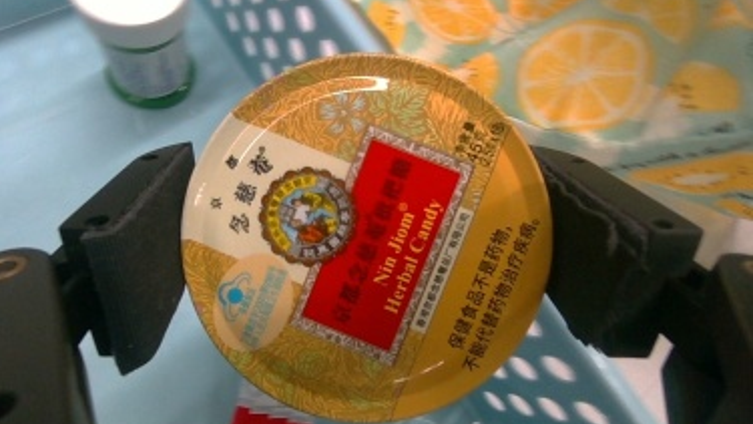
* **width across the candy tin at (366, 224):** 6.5 cm
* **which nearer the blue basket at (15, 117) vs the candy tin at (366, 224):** the candy tin
